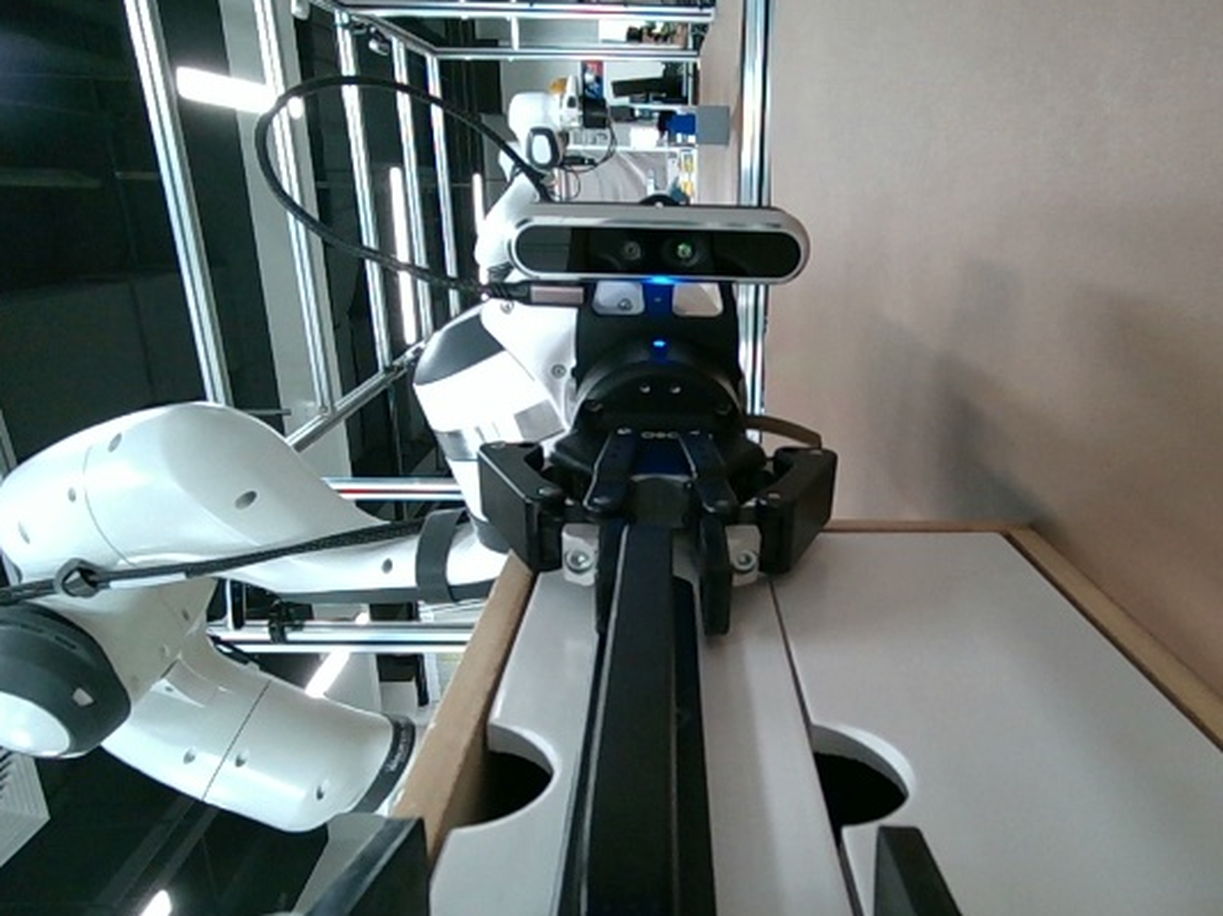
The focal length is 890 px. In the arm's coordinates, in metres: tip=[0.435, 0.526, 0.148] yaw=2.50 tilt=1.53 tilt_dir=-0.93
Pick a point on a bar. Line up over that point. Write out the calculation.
Bar: at (639, 708)
Where the gripper would land: (656, 852)
Gap right in the picture ≈ 0.002 m
Gap up in the picture ≈ 0.027 m
Picture right, in the arm's axes = (cos(yaw), sin(yaw)) = (cos(2.50), sin(2.50)) = (-0.801, 0.598)
Picture up, in the arm's axes = (-sin(yaw), cos(yaw)) = (-0.598, -0.801)
Move = gap right × picture right + gap up × picture up = 0.002 × (-0.801, 0.598) + 0.027 × (-0.598, -0.801) = (-0.018, -0.020) m
New position = tip + move = (0.435, 0.526) + (-0.018, -0.020) = (0.417, 0.506) m
Distance to move = √((-0.018)² + (-0.020)²) = 0.027 m
Lined up before moving (within 0.02 m)? 0.027 ≥ 0.02, so no
